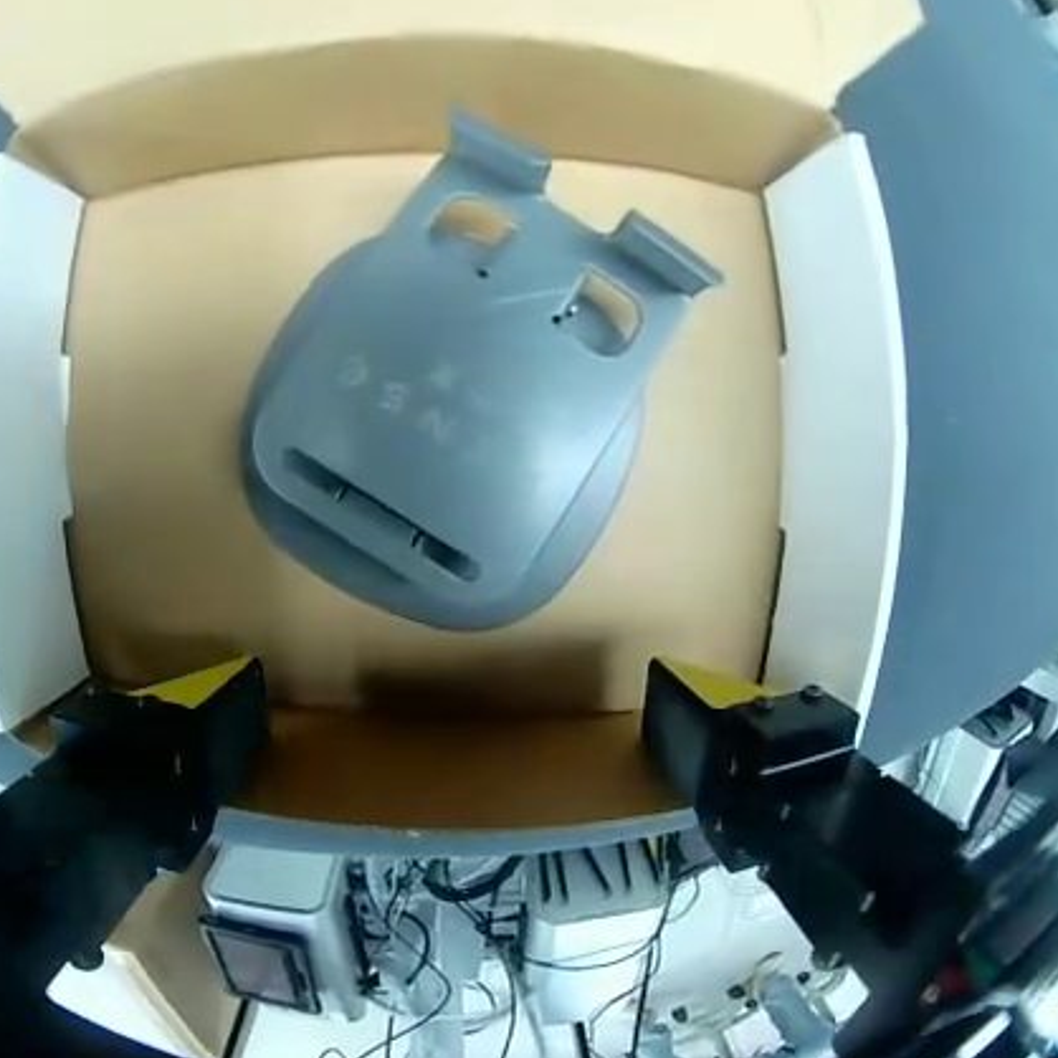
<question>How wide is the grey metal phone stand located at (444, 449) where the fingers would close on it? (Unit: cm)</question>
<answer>A grasp on the grey metal phone stand located at (444, 449) requires a jaw opening of about 8.6cm.</answer>
